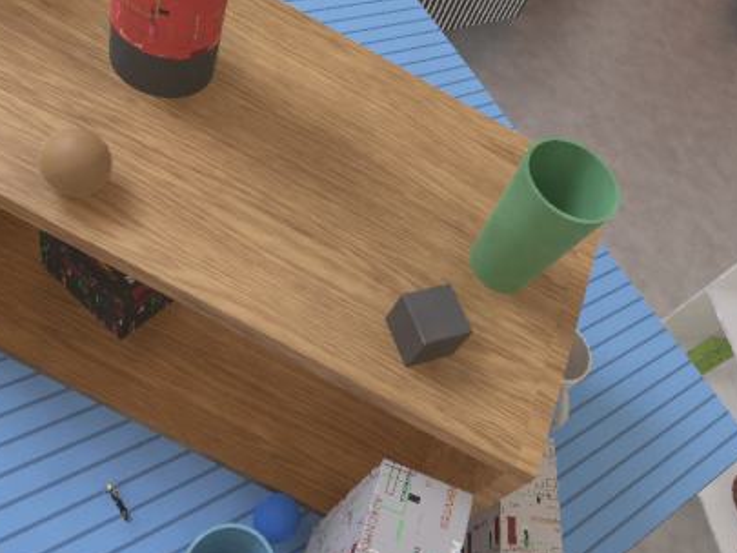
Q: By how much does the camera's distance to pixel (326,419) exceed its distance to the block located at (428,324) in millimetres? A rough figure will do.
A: 258
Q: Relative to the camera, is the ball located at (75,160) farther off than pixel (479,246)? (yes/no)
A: No.
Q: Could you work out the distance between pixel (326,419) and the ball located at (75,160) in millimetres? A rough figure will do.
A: 371
